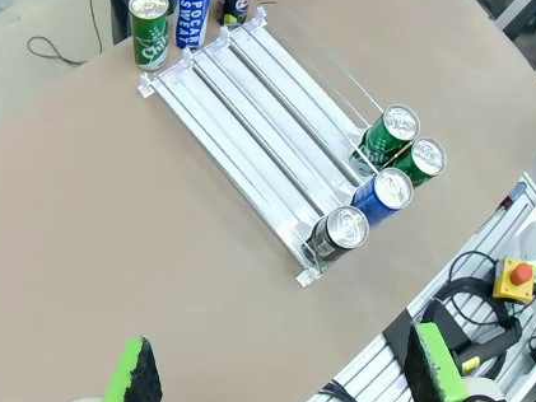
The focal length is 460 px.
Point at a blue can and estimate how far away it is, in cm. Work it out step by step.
Position in the image: (387, 194)
Edges: (371, 179), (395, 210)
Span in pixels = √((395 − 371)² + (210 − 179)²) = 39 px
Actual span ≈ 4.7 cm
Distance from the camera = focal length × actual span / span in pixels = 460 × 4.7 / 39 = 55.4 cm
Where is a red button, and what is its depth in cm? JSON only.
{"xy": [522, 274], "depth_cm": 75.0}
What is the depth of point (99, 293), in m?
0.587
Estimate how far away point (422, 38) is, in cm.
79.0
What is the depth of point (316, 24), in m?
0.752
